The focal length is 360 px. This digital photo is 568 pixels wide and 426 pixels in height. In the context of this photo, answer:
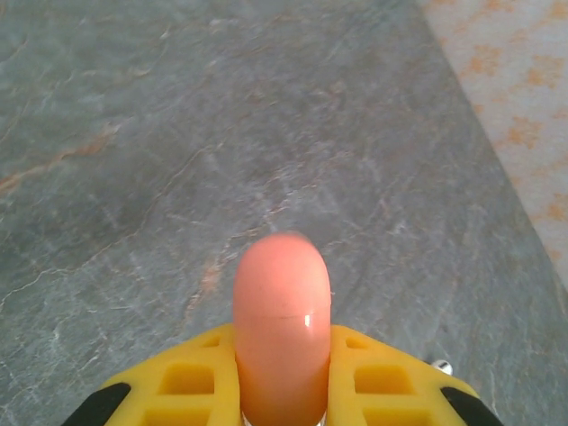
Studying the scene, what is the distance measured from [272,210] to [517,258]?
0.404 m

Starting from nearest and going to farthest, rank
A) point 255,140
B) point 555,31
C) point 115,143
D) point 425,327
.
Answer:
point 115,143 → point 255,140 → point 425,327 → point 555,31

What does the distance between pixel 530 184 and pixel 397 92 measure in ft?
1.111

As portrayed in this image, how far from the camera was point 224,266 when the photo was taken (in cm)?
21.8

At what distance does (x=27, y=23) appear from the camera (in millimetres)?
197

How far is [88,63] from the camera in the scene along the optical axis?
0.211 metres

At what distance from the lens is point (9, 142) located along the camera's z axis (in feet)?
0.563

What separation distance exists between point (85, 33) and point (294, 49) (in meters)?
0.190

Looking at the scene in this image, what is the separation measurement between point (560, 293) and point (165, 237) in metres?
0.600

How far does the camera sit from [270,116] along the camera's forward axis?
0.289 metres

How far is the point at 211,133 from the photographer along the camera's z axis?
24.8cm

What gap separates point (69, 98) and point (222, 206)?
107 millimetres

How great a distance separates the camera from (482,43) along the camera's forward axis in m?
0.607

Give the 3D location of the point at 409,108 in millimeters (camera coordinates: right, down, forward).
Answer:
(157, -131, 445)

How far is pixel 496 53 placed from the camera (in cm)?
59.6

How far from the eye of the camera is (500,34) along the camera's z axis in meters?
0.587

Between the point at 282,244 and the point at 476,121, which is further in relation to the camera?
the point at 476,121

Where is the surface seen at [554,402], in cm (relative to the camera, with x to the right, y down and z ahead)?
(30.9, 21.7, 40.6)

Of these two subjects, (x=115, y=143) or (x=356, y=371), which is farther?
(x=115, y=143)

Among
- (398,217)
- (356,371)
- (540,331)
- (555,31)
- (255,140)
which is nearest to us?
(356,371)

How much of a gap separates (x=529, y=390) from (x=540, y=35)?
0.513 metres

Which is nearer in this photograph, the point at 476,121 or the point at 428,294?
the point at 428,294

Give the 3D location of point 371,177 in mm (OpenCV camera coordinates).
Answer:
(85, -34, 344)
